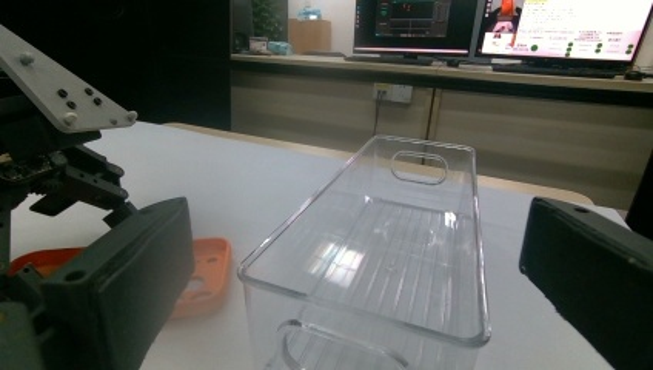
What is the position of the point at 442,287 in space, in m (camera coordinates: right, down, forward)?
(0.086, 0.075, 0.244)

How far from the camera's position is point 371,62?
146.8cm

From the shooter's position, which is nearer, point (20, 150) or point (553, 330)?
point (20, 150)

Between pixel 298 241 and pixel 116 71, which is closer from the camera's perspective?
pixel 298 241

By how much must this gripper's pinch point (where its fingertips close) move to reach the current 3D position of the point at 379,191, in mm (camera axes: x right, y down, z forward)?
(52, -1, 259)

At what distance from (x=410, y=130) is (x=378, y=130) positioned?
14.7cm

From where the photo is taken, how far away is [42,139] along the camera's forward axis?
186mm

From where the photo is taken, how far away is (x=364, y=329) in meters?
0.13

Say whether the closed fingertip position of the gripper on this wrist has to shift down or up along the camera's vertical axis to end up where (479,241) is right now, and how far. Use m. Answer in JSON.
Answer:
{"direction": "down", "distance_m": 0.019}

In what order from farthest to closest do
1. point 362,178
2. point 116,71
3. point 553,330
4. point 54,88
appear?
point 116,71 > point 362,178 > point 553,330 > point 54,88

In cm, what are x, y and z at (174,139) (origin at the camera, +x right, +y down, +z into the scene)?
(-25.2, -7.7, 55.8)

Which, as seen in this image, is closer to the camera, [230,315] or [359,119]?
[230,315]

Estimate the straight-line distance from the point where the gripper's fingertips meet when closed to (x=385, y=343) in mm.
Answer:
57

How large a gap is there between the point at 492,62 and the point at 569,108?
43.7 cm

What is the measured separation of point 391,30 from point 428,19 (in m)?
0.19

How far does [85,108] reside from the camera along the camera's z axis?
197 millimetres

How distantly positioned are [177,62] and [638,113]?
1.80m

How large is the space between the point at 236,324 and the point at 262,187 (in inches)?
8.20

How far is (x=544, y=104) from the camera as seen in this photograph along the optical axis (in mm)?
1282

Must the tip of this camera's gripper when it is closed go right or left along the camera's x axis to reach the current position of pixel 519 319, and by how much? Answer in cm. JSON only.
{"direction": "right", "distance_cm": 12.0}

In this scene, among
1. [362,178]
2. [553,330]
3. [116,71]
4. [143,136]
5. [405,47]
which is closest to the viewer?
[553,330]

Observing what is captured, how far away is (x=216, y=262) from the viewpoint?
0.26 meters

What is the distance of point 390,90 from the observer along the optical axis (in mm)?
1458

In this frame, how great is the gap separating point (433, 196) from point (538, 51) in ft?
4.93

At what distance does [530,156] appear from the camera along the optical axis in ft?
4.51

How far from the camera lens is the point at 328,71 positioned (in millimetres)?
1418

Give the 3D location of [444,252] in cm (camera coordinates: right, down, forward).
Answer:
(10.2, 5.7, 28.5)
